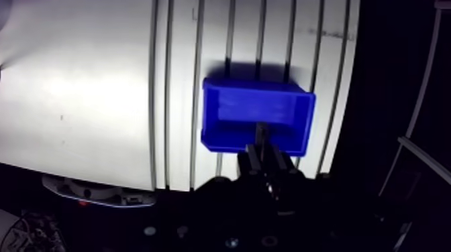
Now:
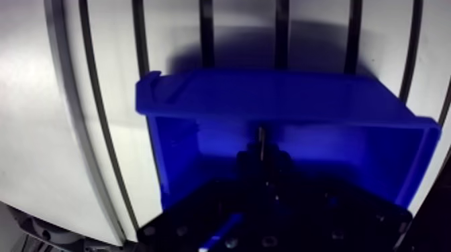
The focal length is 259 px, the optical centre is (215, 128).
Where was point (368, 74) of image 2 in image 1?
[293, 83]
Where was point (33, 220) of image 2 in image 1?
[71, 184]
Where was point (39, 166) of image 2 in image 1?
[108, 131]
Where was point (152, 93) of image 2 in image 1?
[214, 83]
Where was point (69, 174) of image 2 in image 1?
[133, 135]
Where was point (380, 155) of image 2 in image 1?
[299, 116]
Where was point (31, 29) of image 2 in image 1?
[134, 47]
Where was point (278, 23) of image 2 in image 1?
[256, 62]
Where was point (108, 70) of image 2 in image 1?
[177, 75]
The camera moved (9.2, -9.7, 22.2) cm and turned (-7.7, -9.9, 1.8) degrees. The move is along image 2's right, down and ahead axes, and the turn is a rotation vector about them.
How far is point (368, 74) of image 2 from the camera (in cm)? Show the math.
Match in image 1: (293, 83)
Lens distortion: too large to triangulate
Depth ~ 15.6 cm
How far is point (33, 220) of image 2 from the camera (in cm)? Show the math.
Match in image 1: (71, 184)
Lens distortion: too large to triangulate
Depth ~ 34.5 cm
